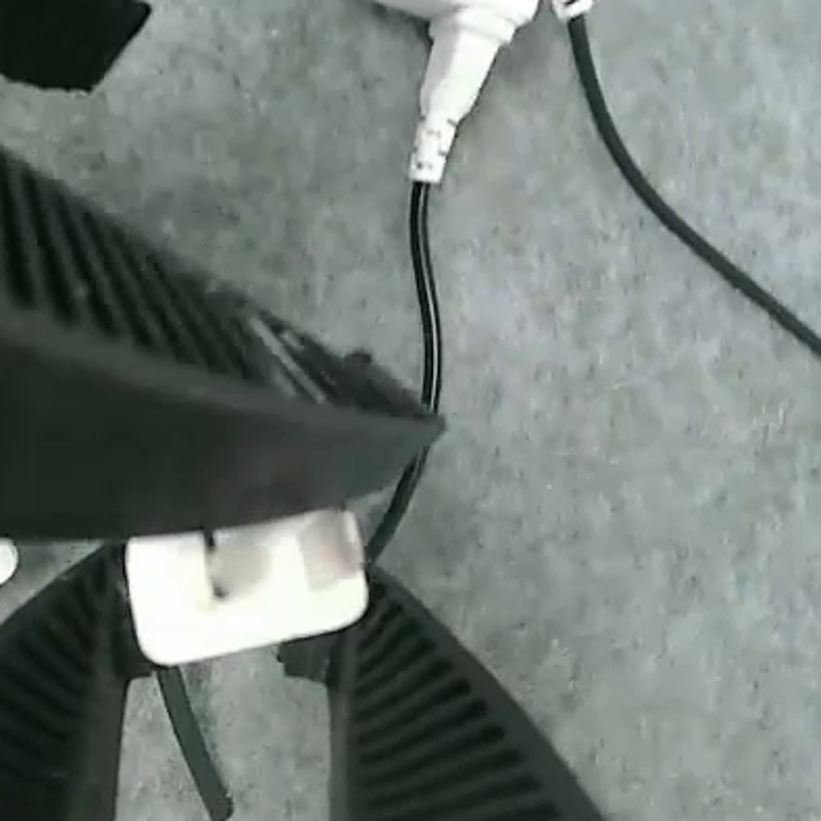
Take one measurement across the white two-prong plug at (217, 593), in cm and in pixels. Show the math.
True size: about 2.7 cm
Edges: (130, 607), (362, 571)
Size in pixels = sqrt((362 - 130)^2 + (607 - 571)^2) = 235 px
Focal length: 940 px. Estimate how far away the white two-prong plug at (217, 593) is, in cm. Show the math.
Distance from the camera = focal length * true size / size in pixels = 940 * 2.7 / 235 = 10.8 cm
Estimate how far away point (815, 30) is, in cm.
26.9
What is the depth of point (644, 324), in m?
0.26
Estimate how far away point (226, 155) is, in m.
0.22
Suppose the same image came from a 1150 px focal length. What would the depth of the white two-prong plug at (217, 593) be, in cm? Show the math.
Distance from the camera = focal length * true size / size in pixels = 1150 * 2.7 / 235 = 13.2 cm
